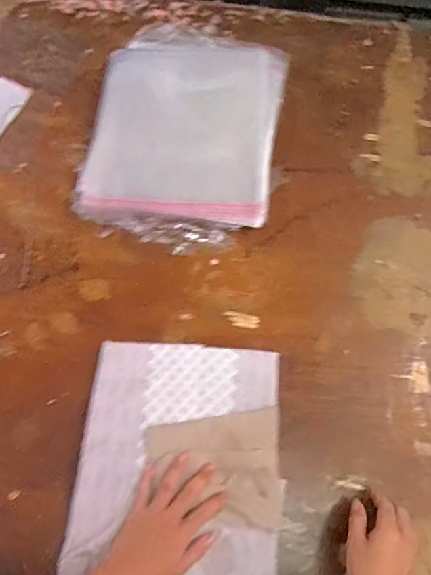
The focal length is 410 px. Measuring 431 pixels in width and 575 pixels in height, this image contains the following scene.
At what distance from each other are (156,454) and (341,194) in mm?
523

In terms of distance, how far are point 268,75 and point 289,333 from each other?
0.501m

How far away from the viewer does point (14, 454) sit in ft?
1.896

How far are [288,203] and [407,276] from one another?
233 mm

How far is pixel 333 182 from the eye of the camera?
0.734 m

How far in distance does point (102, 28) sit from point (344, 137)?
0.561 m

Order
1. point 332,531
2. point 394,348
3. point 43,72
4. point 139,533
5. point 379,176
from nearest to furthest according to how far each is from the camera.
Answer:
point 139,533 < point 332,531 < point 394,348 < point 379,176 < point 43,72

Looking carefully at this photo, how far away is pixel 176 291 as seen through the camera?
67.2 cm

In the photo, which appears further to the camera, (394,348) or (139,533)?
(394,348)

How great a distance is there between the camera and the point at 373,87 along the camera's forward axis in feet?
2.688

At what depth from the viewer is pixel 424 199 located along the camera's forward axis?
28.92 inches

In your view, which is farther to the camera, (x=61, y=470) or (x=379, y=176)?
(x=379, y=176)

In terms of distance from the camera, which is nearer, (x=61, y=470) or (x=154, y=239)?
(x=61, y=470)

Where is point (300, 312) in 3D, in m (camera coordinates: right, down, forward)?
(0.136, 0.041, 0.656)

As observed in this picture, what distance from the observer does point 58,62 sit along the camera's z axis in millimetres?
843

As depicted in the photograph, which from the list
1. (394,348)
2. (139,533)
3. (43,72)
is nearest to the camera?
(139,533)

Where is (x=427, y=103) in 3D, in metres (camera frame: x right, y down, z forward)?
(0.416, -0.360, 0.802)

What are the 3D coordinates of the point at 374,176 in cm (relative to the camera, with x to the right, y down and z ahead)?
(29.0, -20.2, 74.7)

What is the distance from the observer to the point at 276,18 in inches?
34.73

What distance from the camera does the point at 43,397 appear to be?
0.611 m

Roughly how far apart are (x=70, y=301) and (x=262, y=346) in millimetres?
321

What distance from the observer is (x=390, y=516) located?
485 millimetres

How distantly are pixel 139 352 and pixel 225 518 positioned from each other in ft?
0.813
